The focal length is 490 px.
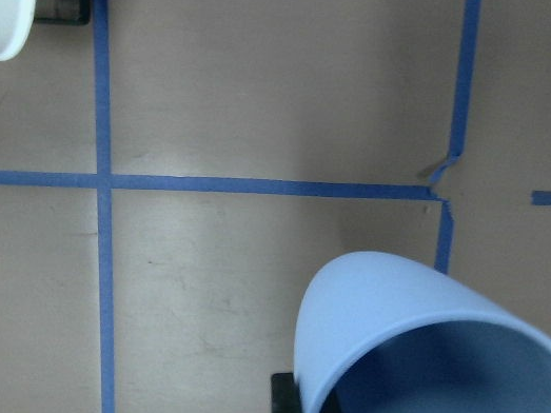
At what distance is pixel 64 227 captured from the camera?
345mm

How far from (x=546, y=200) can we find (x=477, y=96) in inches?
3.45

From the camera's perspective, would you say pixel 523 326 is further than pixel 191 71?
No

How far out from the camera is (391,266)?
0.581 ft

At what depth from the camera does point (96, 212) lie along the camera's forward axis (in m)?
0.343

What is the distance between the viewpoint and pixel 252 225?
0.343m

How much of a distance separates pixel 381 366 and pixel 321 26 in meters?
0.215

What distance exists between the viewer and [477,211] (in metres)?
0.340

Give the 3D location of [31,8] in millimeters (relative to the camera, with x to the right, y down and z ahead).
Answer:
(-112, -90, 224)

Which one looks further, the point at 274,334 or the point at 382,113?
the point at 274,334

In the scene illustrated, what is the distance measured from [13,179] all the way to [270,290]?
7.74 inches

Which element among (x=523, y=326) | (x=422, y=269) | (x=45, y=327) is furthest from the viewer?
(x=45, y=327)

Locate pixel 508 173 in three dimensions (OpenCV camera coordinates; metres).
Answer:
(0.159, -0.023, 0.335)

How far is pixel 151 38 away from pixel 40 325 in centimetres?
22.2

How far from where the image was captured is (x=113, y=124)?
33.2cm

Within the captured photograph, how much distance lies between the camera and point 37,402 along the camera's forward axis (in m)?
0.369

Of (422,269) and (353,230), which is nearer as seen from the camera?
(422,269)

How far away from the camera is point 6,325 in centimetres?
35.8

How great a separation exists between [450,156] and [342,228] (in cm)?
8.7

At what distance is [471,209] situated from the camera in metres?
0.340

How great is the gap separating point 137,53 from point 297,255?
175 millimetres

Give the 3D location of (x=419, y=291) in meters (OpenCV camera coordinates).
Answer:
(0.042, 0.025, 0.143)

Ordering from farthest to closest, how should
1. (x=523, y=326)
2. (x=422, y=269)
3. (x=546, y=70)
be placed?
(x=546, y=70) > (x=422, y=269) > (x=523, y=326)
